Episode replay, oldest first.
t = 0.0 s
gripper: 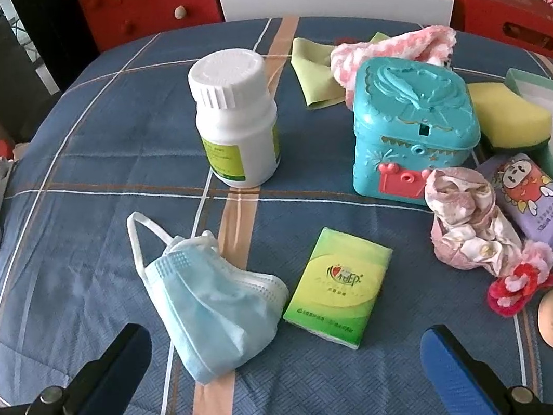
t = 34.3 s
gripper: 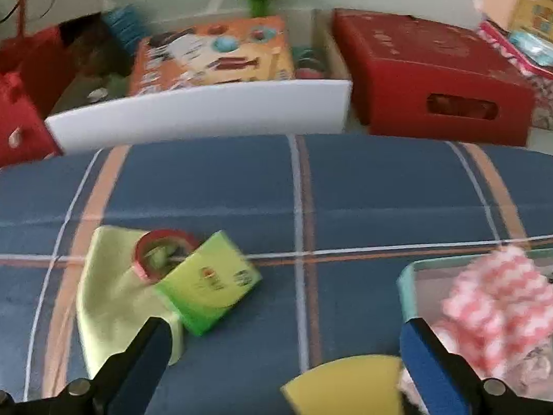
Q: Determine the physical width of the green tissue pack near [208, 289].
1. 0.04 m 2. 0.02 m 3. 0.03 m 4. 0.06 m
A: 4
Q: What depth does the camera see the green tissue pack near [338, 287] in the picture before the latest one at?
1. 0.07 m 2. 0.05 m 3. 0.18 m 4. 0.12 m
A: 3
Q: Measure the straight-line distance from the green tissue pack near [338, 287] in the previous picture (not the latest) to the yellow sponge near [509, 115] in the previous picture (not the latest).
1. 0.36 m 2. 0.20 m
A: 2
